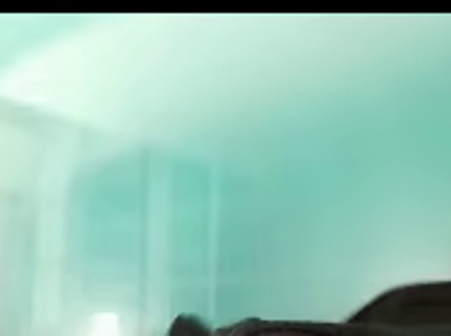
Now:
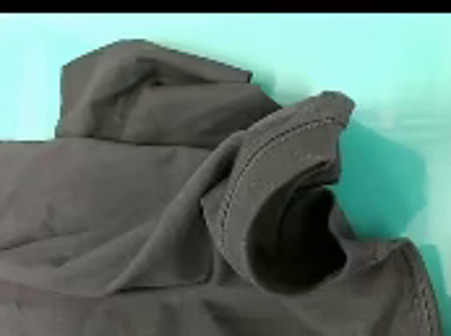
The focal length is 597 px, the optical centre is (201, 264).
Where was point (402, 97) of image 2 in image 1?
out of view
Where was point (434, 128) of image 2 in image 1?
out of view
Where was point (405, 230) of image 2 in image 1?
out of view
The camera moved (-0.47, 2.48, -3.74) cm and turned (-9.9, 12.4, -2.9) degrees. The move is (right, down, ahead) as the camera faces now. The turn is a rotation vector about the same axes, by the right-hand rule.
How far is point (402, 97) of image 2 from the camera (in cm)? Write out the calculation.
In image 1: out of view, so can't triangulate
Depth ≈ 36.1 cm
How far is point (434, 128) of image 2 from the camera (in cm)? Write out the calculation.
In image 1: out of view, so can't triangulate
Depth ≈ 35.2 cm
